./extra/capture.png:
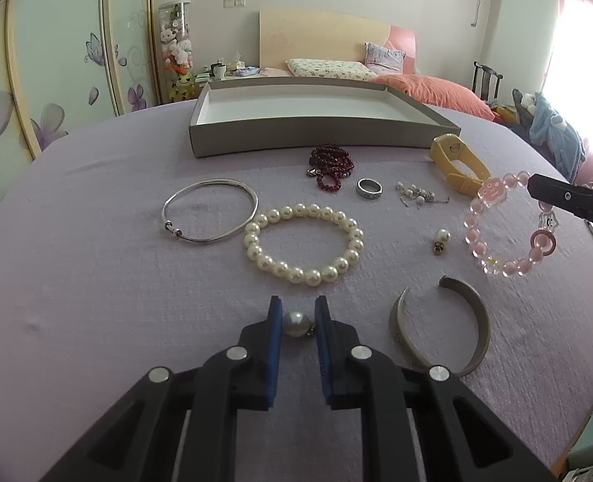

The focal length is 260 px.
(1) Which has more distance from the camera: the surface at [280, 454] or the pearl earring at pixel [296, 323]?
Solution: I think the pearl earring at pixel [296, 323].
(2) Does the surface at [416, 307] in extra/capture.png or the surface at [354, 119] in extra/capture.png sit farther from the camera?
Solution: Probably the surface at [354, 119] in extra/capture.png.
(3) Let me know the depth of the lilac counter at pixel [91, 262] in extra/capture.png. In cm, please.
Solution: Around 14.0 cm.
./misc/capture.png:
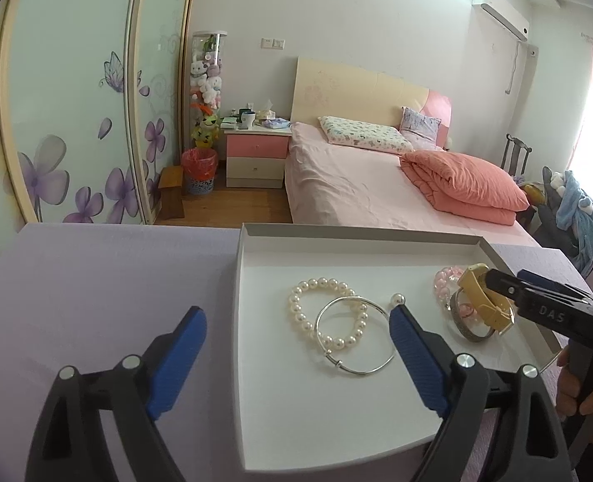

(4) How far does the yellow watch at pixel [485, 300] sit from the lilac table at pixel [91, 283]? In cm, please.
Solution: About 39.2 cm.
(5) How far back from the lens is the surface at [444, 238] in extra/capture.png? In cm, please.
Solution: The depth is 16.2 cm.
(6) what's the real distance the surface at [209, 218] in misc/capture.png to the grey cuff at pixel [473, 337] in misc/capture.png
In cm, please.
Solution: The distance is about 154.9 cm.
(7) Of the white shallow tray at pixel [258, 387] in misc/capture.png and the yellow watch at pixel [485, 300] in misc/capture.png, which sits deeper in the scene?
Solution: The more distant is the yellow watch.
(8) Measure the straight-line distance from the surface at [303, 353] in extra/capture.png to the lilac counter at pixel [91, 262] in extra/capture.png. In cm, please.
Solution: I get 15.8 cm.
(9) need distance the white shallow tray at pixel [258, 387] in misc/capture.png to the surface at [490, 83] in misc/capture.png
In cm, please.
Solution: ~318.9 cm
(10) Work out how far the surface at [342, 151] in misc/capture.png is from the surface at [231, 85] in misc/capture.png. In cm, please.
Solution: Around 104.3 cm, point to point.
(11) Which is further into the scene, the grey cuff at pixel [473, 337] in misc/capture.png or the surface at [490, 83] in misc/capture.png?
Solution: That's the surface at [490, 83] in misc/capture.png.
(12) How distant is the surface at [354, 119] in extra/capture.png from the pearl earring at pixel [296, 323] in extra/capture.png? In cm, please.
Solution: Around 20.8 cm, point to point.
